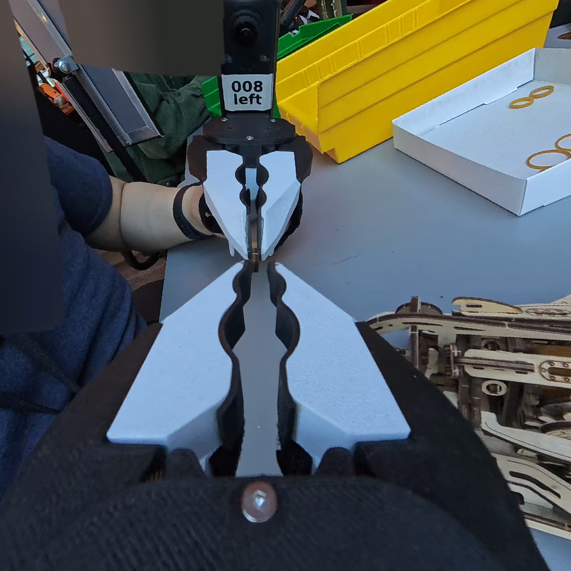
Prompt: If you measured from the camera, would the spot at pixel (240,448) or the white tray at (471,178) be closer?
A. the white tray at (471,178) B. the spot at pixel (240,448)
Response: B.

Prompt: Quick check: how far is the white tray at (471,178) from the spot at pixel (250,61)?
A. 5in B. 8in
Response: B.

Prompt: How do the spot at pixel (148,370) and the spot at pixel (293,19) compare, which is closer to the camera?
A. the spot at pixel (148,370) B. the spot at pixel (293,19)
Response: A.

